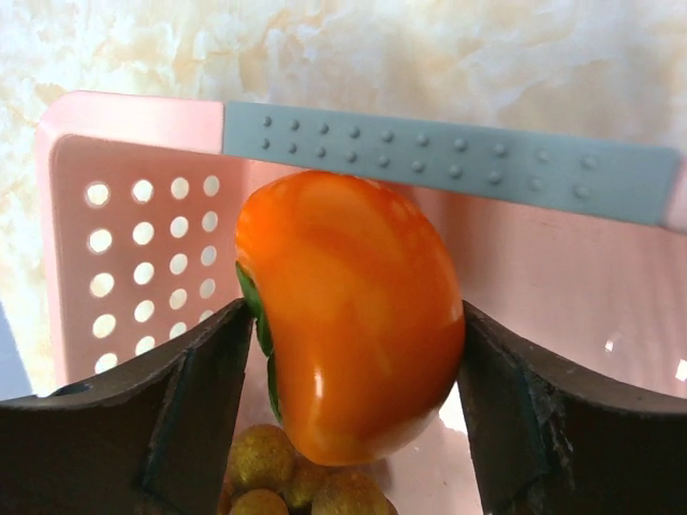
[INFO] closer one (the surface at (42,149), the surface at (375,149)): the surface at (375,149)
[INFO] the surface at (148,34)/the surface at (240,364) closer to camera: the surface at (240,364)
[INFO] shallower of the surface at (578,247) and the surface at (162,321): the surface at (578,247)
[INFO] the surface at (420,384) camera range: 104 millimeters
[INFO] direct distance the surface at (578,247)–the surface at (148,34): 204 millimeters
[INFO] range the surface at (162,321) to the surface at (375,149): 131 millimeters
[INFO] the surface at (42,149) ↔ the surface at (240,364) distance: 83 millimeters
